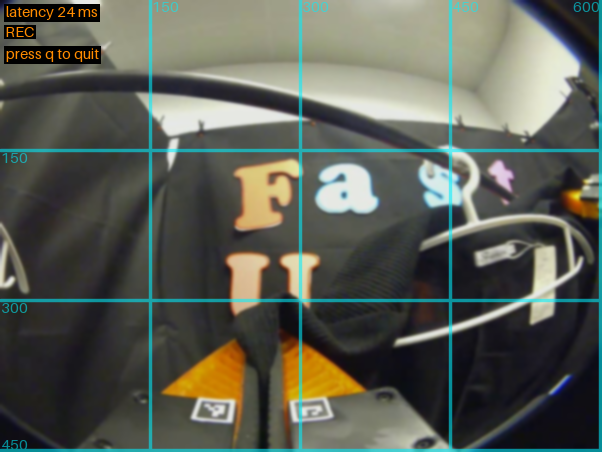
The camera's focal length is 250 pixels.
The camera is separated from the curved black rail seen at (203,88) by 11.1cm.
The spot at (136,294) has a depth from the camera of 68.4cm.
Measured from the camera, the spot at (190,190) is 98.0cm away.
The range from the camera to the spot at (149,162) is 86.0cm.
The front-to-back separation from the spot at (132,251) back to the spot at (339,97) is 65.9cm.
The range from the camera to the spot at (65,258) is 41.1cm.
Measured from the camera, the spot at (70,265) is 43.0cm away.
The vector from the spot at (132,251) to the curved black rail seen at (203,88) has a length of 83.4cm.
